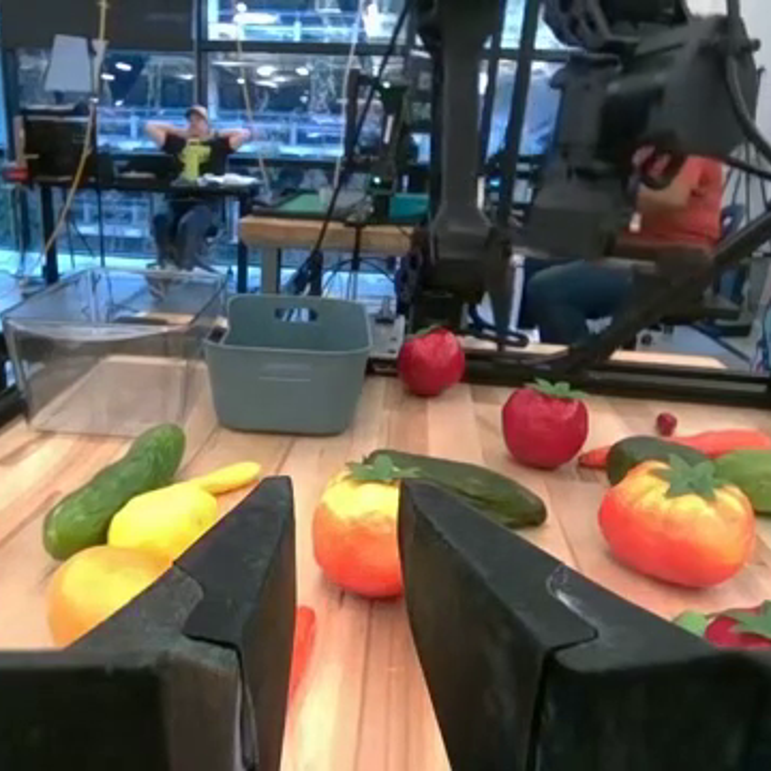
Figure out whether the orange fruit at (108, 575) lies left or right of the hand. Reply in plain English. Relative to my fingers, the orange fruit at (108, 575) is on my left.
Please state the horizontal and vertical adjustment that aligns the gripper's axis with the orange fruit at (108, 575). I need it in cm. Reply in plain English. The sideways and vertical offset from the gripper's axis to the orange fruit at (108, 575) is 9.0 cm left and 13.0 cm down.
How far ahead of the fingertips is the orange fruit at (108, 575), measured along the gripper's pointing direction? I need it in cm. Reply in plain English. Along the gripper's pointing direction, the orange fruit at (108, 575) lies ahead of the fingertips by 17.1 cm.
